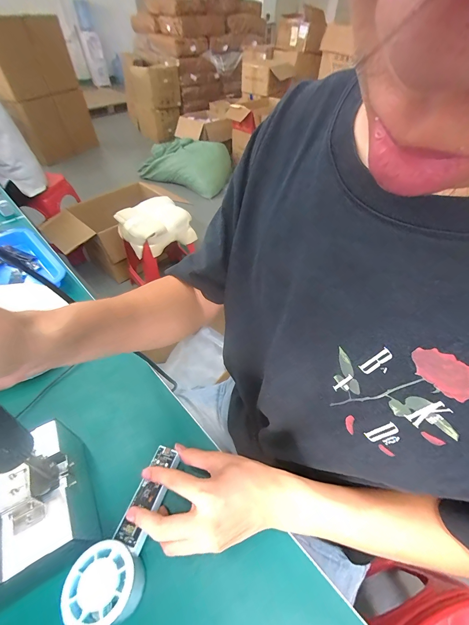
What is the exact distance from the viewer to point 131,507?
0.279 m

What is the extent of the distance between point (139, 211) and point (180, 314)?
110.9 cm

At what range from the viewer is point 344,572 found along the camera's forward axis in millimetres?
421

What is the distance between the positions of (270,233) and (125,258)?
58.37 inches

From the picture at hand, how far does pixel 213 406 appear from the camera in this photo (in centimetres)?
57.3

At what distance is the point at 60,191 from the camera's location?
1.617m

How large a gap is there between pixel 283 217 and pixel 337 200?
0.060m

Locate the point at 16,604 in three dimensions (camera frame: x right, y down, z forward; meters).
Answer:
(-0.217, 0.292, 0.269)

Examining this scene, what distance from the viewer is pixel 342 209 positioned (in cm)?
19.7

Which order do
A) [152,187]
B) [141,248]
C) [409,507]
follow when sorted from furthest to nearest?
1. [152,187]
2. [141,248]
3. [409,507]

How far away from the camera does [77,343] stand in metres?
0.210

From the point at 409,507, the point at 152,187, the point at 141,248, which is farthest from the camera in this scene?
the point at 152,187

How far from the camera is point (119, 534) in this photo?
0.892ft

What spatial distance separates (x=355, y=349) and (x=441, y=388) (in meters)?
0.059

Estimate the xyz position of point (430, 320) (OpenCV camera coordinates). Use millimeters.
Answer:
(123, 5, 169)

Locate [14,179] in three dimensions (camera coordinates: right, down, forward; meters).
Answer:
(-1.098, -0.666, 1.348)

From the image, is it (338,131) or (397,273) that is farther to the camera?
(338,131)

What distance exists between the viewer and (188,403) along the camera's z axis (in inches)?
22.35

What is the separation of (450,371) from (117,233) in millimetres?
1598

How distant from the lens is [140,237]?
48.35 inches

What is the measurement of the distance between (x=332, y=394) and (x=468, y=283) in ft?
0.480

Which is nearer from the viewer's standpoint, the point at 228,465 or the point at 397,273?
the point at 397,273
